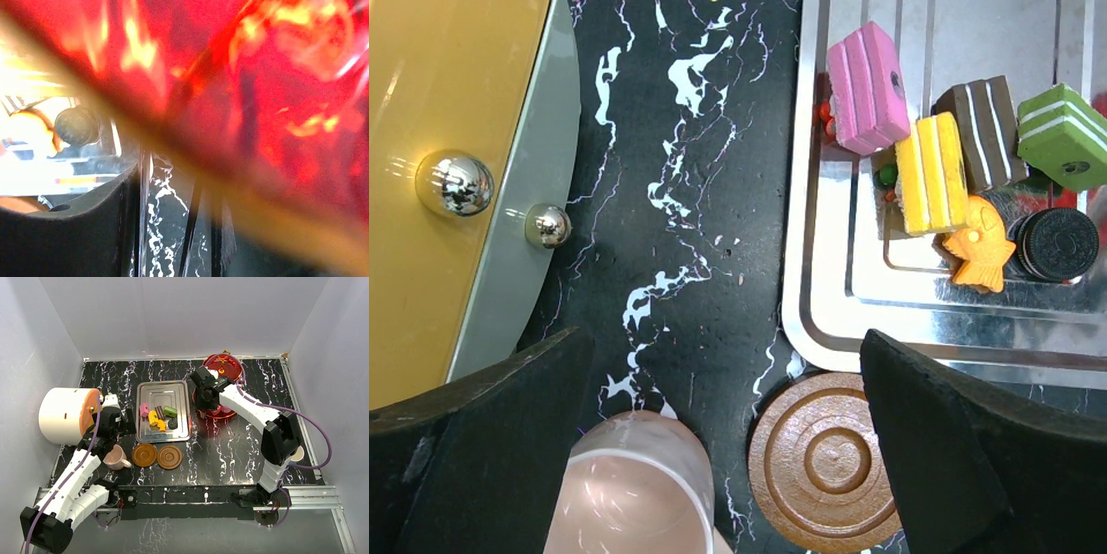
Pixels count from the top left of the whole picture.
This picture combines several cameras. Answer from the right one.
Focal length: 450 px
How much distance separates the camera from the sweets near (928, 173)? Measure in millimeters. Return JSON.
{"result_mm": 254}
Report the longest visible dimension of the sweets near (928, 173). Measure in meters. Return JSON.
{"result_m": 0.066}
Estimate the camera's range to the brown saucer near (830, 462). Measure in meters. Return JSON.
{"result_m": 0.275}
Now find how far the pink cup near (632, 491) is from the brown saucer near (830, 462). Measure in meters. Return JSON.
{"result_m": 0.122}
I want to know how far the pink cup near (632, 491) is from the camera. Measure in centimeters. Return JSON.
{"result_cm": 27.2}
